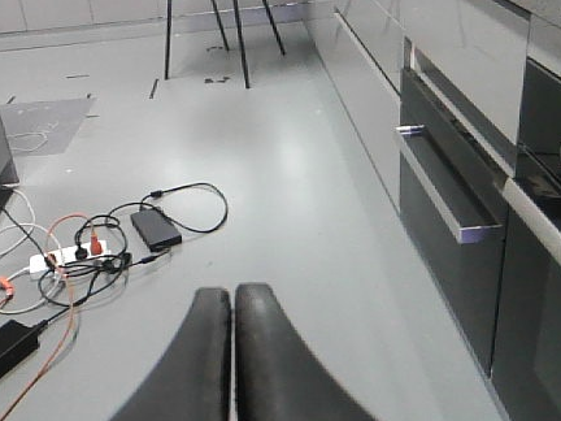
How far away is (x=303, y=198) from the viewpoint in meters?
2.000

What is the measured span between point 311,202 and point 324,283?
0.413 metres

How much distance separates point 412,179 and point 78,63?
242.6 cm

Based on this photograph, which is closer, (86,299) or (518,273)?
(518,273)

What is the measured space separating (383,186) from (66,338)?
1.029m

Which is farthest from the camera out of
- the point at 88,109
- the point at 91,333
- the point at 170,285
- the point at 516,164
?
the point at 88,109

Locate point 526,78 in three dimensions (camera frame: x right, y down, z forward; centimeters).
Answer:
(31.2, -16.9, 83.9)

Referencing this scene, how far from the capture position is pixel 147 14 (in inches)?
143.80

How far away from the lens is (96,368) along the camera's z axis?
4.565ft

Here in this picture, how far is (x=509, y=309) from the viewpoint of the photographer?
1054 millimetres

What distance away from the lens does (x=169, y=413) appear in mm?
77

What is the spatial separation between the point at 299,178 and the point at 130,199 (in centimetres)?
55.4

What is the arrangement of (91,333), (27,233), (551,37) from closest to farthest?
(551,37) < (91,333) < (27,233)

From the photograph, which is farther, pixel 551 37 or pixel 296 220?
pixel 296 220

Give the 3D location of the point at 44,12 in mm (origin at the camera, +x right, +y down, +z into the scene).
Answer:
(-1381, -1161, 3621)

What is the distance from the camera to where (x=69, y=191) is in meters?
2.109

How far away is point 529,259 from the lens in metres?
0.947

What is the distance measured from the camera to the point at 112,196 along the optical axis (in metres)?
2.067

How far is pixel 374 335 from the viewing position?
1452mm

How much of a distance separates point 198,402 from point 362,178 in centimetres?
202.8

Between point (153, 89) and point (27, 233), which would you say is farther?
point (153, 89)

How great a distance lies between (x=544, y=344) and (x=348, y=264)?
77.1cm

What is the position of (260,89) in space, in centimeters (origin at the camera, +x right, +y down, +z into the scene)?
(-9.0, -54.4, 285.1)
